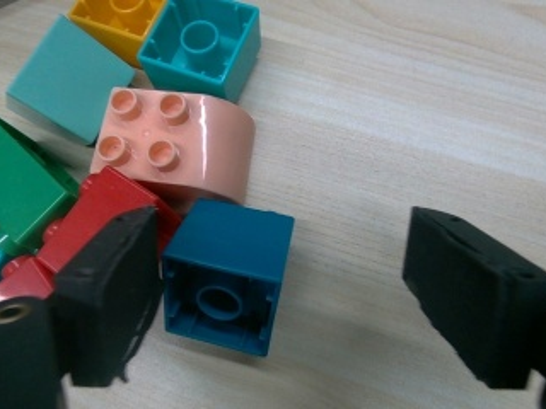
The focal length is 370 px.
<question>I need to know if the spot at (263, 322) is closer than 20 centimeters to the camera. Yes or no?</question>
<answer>yes</answer>
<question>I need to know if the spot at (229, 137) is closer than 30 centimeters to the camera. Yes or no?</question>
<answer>yes</answer>
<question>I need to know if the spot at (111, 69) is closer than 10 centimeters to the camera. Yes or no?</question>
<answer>no</answer>
